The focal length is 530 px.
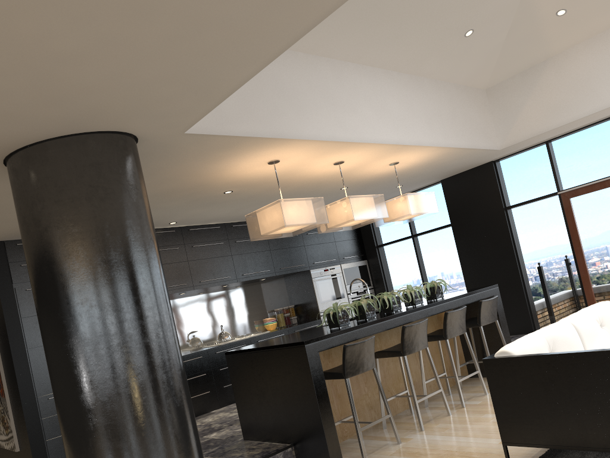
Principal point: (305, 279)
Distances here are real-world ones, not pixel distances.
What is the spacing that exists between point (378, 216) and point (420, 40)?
1.80m

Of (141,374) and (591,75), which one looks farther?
(591,75)

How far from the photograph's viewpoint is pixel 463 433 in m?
4.42

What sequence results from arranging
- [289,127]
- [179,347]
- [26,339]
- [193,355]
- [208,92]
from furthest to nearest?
[193,355] → [26,339] → [289,127] → [179,347] → [208,92]

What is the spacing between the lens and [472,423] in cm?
462

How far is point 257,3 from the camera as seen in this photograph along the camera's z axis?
7.83ft

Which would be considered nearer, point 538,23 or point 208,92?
point 208,92

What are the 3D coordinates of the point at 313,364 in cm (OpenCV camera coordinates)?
(7, 67, 415)

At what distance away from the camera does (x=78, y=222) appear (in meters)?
3.33

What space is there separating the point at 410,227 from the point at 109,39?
6.88 meters

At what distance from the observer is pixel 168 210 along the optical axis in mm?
6046

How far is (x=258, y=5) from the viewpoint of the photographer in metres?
2.40

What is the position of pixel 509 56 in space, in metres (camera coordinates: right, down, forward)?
(2.43, -2.64, 6.25)

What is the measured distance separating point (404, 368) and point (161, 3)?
4.45 meters

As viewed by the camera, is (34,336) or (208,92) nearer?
(208,92)

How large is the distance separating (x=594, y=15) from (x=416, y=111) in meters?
2.09

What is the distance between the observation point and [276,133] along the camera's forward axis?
171 inches

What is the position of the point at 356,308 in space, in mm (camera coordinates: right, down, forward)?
(501, 283, 5109)

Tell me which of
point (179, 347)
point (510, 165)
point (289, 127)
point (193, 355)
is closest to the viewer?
point (179, 347)

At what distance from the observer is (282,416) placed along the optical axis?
4.48 metres

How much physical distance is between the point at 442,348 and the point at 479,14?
11.9 ft

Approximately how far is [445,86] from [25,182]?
15.8ft

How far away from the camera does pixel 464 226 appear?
797 cm
